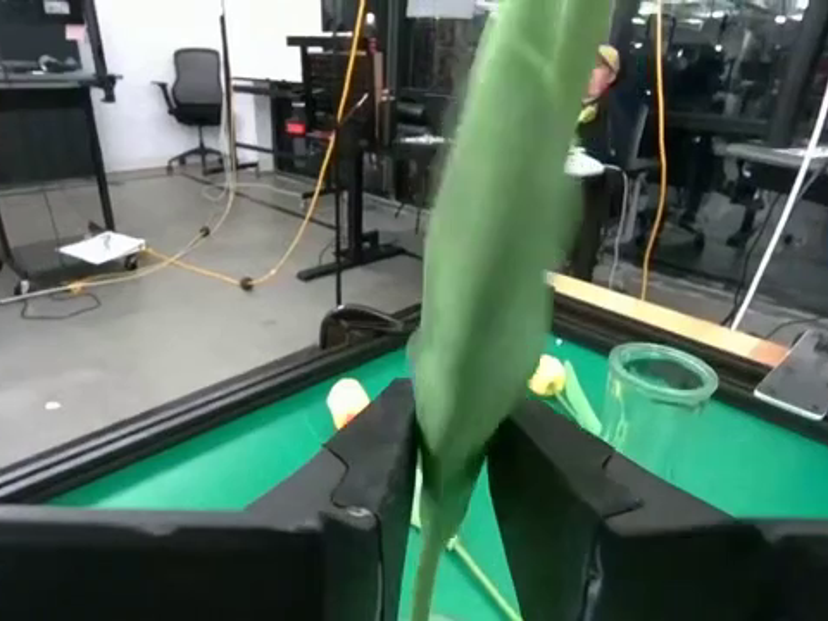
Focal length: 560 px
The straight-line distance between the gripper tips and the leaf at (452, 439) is 2.8 cm.
